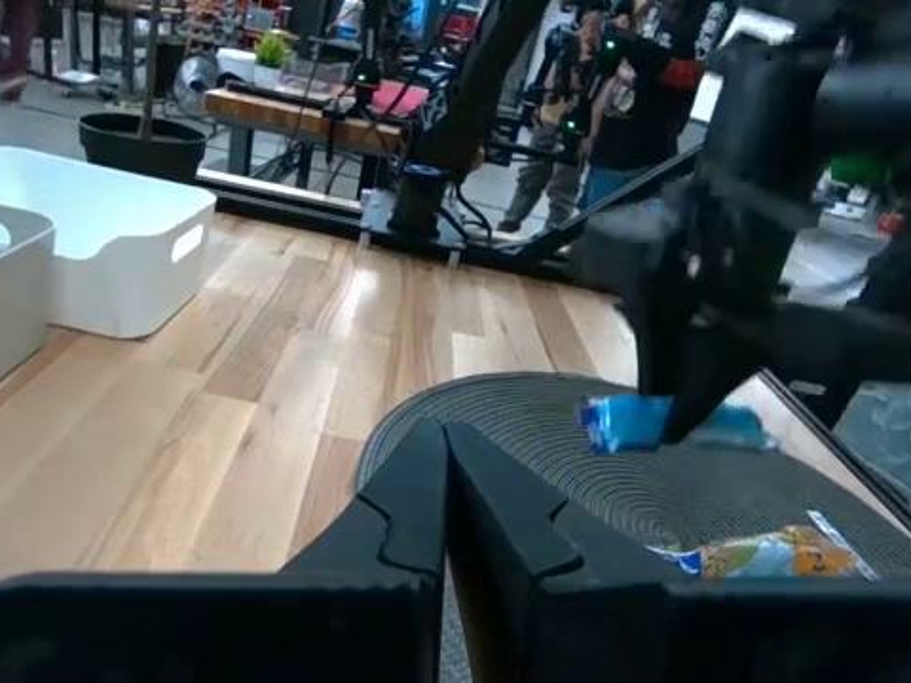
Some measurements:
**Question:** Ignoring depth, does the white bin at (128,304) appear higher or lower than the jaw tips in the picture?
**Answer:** The white bin at (128,304) is higher in the picture.

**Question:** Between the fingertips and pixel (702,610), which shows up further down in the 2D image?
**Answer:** In the 2D image, pixel (702,610) appears further down.

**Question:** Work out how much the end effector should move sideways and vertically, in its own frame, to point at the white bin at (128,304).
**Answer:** Move the gripper 19.3 cm to the left and 5.9 cm down.

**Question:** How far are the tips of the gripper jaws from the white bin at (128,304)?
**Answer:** I estimate 36.5 cm.

